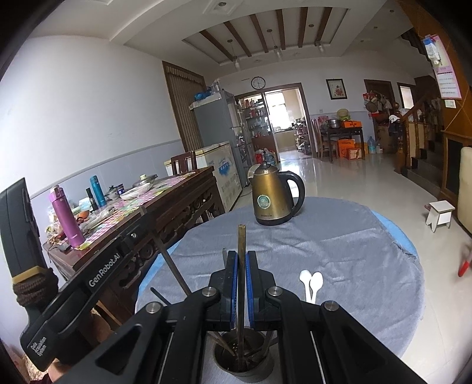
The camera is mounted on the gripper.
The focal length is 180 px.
Does the brown chopstick seen at (241, 236) fail to be nearer the camera than the bronze kettle seen at (273, 196)?
[A] no
[B] yes
=> A
To get the brown chopstick seen at (241, 236) sharp after focusing on the bronze kettle seen at (273, 196), would the focus have to move closer in?
[A] yes
[B] no
=> A
